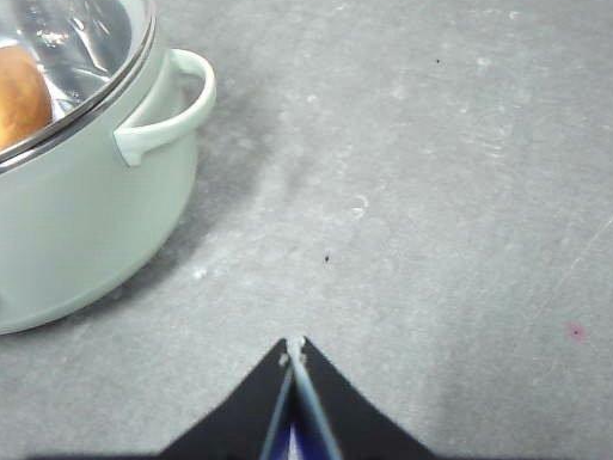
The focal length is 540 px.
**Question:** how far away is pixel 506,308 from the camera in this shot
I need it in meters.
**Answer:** 0.339 meters

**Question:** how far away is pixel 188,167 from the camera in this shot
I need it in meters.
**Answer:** 0.350 meters

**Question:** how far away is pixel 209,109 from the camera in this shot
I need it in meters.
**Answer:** 0.285 meters

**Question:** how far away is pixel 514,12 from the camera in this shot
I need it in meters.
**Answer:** 0.537 meters

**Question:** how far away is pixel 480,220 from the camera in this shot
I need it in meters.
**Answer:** 0.382 meters

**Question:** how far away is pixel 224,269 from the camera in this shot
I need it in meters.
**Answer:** 0.362 meters

